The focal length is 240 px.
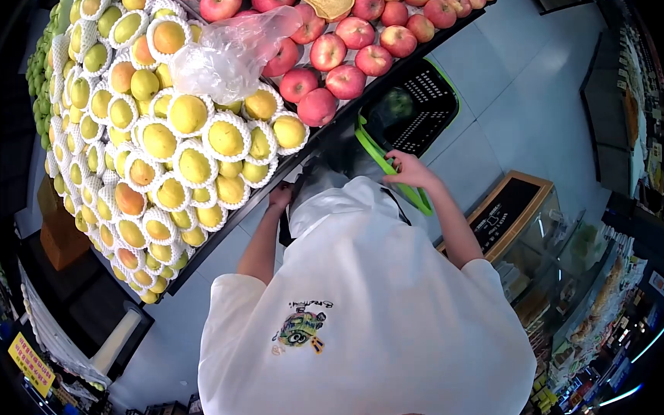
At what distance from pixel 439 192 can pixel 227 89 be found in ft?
1.571

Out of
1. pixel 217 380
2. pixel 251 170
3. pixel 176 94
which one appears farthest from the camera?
pixel 251 170

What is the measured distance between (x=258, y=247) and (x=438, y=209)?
412mm

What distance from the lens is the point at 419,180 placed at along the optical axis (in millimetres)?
539

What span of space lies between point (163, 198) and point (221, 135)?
188 millimetres

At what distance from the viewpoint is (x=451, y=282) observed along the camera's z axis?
1.016ft

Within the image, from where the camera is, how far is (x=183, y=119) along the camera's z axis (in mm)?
317

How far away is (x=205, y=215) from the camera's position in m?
0.494

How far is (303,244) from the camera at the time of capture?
38.8 centimetres

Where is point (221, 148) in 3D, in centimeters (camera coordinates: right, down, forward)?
(-20.1, -10.7, 38.6)

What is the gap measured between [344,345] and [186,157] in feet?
1.322

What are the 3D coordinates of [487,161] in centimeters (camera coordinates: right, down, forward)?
(120.3, -34.2, 151.0)

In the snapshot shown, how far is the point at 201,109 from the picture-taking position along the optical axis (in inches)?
13.01

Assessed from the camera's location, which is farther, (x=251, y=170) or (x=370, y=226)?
(x=251, y=170)

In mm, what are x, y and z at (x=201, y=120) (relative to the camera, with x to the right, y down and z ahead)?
(-225, -148, 344)

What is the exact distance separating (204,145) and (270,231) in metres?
0.268

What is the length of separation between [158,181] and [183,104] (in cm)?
18.0

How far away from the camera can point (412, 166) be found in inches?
21.67

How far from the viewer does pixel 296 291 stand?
0.302 m

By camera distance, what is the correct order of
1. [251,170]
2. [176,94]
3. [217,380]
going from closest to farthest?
[217,380] → [176,94] → [251,170]

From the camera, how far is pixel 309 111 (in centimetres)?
43.0
